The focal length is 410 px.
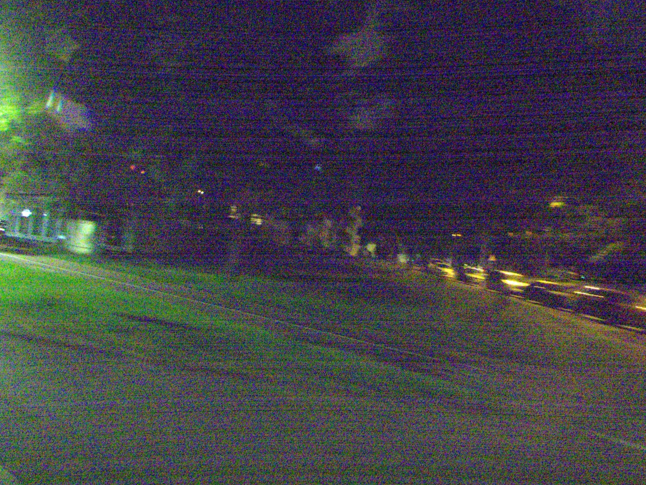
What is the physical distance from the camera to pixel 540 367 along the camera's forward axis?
323 inches

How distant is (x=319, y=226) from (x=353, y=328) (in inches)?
1956

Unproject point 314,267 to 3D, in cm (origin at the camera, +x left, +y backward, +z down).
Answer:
(56, -2713, 161)

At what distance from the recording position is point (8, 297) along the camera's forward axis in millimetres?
6232

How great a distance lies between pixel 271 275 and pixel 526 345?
13.4 meters

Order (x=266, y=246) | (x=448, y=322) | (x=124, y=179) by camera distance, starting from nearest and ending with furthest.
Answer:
(x=448, y=322), (x=124, y=179), (x=266, y=246)

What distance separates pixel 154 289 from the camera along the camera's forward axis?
36.5 feet

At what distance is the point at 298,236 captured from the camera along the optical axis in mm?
47452

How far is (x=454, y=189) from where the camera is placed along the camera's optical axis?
9.97 m

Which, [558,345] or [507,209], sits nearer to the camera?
[558,345]

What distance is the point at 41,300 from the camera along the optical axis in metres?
6.24

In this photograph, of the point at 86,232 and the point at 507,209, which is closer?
the point at 507,209

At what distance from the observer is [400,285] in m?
22.6

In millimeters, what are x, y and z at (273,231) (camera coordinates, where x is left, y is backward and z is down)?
(4974, -40955, -1032)

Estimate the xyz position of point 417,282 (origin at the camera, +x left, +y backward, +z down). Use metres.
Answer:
(-5.85, -25.73, 2.37)

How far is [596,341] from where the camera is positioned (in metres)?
10.8

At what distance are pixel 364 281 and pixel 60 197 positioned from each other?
16877 millimetres

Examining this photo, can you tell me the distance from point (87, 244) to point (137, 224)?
963 centimetres

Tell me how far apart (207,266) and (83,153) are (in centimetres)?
839

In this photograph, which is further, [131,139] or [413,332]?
[131,139]

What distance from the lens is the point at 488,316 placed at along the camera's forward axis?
13582 millimetres

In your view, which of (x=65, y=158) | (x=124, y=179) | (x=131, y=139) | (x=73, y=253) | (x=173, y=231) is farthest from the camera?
(x=173, y=231)

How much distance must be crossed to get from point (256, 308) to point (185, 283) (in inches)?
150
